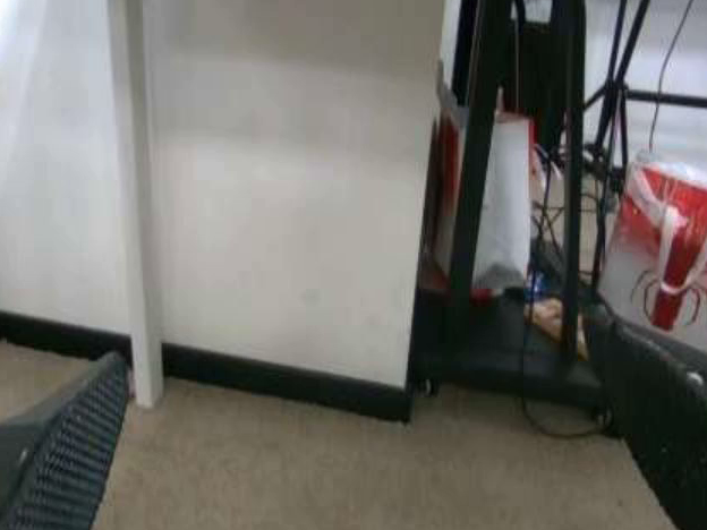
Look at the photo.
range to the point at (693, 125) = 275.5 centimetres
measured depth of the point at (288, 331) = 93.0 centimetres
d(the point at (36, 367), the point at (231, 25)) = 56.7 centimetres
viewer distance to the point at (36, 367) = 93.4 centimetres
